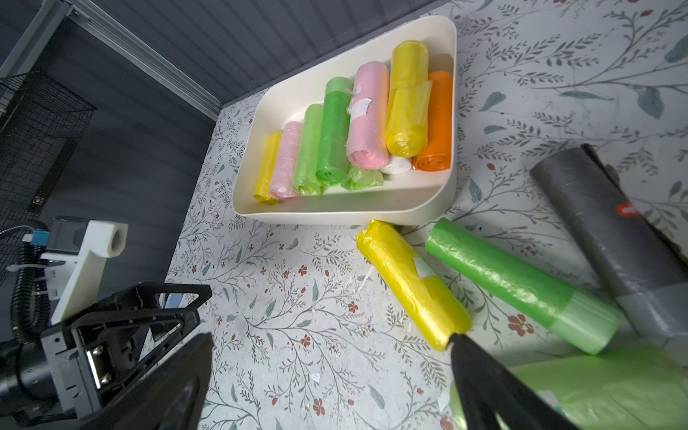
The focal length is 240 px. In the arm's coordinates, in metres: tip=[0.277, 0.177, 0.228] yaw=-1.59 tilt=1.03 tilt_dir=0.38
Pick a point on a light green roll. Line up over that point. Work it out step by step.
Light green roll: pixel (306, 182)
Where the gripper would land: (434, 342)
Offset right in the image ≈ -0.156 m
Offset up in the image ≈ 0.209 m
Image right, in the arm's axes = (cos(yaw), sin(yaw)) = (cos(-1.59), sin(-1.59)) = (-0.019, -1.000)
Image up, in the arm's axes = (-sin(yaw), cos(yaw)) = (1.000, -0.019)
Move = offset right × image right + offset up × image up = -0.156 × (-0.019, -1.000) + 0.209 × (1.000, -0.019) = (0.212, 0.152) m
New position = tip + move = (0.277, 0.177) + (0.212, 0.152) = (0.489, 0.329) m
Distance to move = √(0.212² + 0.152²) = 0.261 m
Already lined up (within 0.02 m)? 0.261 ≥ 0.02, so no
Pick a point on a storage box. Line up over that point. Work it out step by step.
Storage box: pixel (414, 191)
Where the gripper would land: (434, 342)
Offset right in the image ≈ -0.005 m
Offset up in the image ≈ 0.171 m
Image right, in the arm's axes = (cos(yaw), sin(yaw)) = (cos(-1.59), sin(-1.59)) = (-0.019, -1.000)
Image up, in the arm's axes = (-sin(yaw), cos(yaw)) = (1.000, -0.019)
Move = offset right × image right + offset up × image up = -0.005 × (-0.019, -1.000) + 0.171 × (1.000, -0.019) = (0.171, 0.002) m
New position = tip + move = (0.277, 0.177) + (0.171, 0.002) = (0.448, 0.179) m
Distance to move = √(0.171² + 0.002²) = 0.171 m
Already lined up (within 0.02 m)? 0.171 ≥ 0.02, so no
